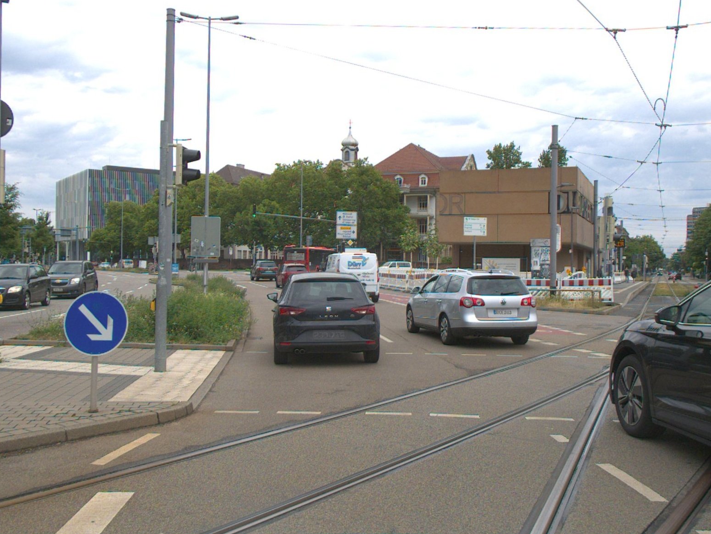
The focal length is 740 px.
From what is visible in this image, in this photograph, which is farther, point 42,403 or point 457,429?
point 42,403

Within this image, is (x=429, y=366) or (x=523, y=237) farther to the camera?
(x=523, y=237)

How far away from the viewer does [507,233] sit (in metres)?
49.0

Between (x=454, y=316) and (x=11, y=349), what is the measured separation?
827 centimetres

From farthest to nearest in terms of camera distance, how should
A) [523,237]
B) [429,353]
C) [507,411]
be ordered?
[523,237], [429,353], [507,411]

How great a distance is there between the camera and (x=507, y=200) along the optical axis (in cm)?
4905

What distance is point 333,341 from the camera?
1108 cm

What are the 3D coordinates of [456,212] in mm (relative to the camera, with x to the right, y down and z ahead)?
(6851, -3499, 50411)

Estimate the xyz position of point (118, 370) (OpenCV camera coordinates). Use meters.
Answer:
(-3.57, 1.48, 11.07)

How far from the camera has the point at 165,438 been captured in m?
6.83

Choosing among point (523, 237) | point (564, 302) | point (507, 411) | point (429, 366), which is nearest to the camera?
point (507, 411)

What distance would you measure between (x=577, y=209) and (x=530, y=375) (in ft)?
128

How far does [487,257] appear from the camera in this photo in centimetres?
5313

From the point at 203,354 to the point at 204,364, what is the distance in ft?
4.99

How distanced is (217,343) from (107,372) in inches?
150

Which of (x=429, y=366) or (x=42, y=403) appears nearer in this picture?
(x=42, y=403)

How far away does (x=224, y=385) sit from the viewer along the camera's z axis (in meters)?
10.0

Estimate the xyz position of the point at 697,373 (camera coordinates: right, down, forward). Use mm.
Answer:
(2646, 787, 5767)

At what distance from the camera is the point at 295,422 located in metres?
7.50

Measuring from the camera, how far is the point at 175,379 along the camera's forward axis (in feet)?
33.9

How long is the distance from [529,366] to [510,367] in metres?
0.33

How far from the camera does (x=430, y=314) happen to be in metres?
16.0

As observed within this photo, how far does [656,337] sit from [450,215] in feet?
145
